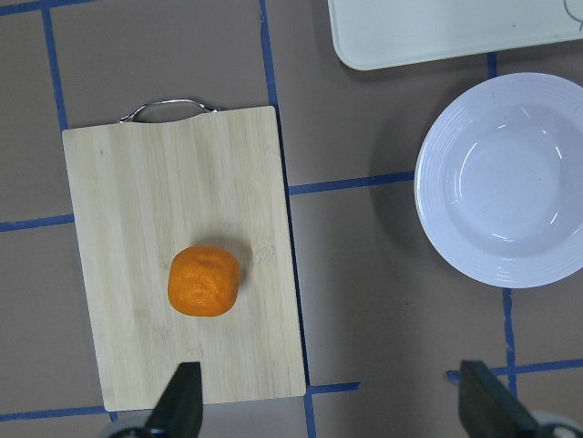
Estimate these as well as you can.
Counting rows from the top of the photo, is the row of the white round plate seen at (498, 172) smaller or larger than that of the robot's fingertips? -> Smaller.
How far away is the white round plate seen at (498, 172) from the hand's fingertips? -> 38.8cm.
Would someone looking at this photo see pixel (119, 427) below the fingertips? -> Yes.
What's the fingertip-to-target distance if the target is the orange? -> 27.5cm.
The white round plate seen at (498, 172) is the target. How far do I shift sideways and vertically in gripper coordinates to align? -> Right 21.1cm; up 7.5cm.
